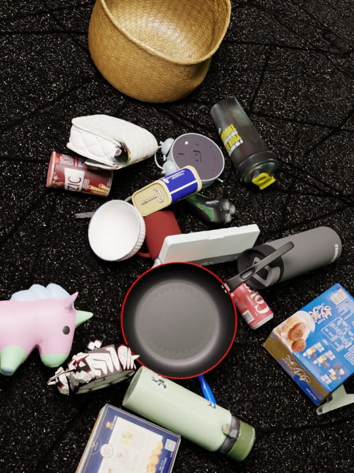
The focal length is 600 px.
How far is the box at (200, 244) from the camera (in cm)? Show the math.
Endpoints: (158, 255), (255, 241)
Real size ~ 19.1 cm
Size in the image = sqrt((255 - 158)**2 + (255 - 241)**2) = 98 px
Distance from the camera = focal length * real size / size in the image = 600 * 19.1 / 98 = 116.9 cm
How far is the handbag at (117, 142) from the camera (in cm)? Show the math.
Endpoints: (70, 129), (157, 150)
Real size ~ 17.9 cm
Size in the image = sqrt((157 - 70)**2 + (150 - 129)**2) = 89 px
Distance from the camera = focal length * real size / size in the image = 600 * 17.9 / 89 = 120.7 cm
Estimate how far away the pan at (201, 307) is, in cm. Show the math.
Endpoints: (127, 345), (293, 244)
Real size ~ 35.8 cm
Size in the image = sqrt((293 - 127)**2 + (345 - 244)**2) = 194 px
Distance from the camera = focal length * real size / size in the image = 600 * 35.8 / 194 = 110.7 cm
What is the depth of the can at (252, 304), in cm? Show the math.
Endpoints: (237, 286), (264, 324)
Real size ~ 9.1 cm
Size in the image = sqrt((264 - 237)**2 + (324 - 286)**2) = 47 px
Distance from the camera = focal length * real size / size in the image = 600 * 9.1 / 47 = 116.2 cm
